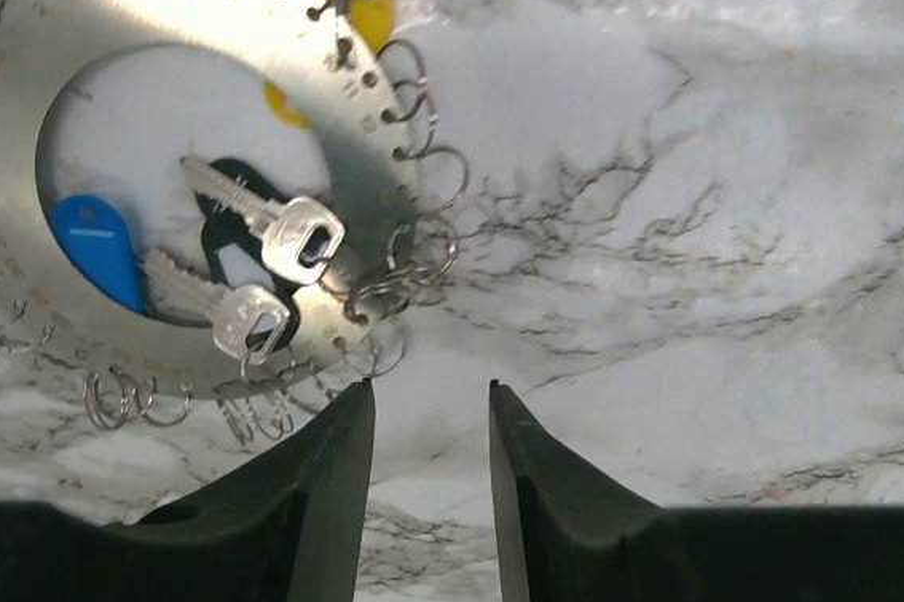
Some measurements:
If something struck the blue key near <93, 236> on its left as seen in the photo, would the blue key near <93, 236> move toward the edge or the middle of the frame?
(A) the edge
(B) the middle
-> B
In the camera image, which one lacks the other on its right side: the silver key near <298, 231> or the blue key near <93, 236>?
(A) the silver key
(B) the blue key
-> A
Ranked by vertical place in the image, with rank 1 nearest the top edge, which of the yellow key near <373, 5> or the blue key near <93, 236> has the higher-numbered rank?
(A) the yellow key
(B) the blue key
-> B
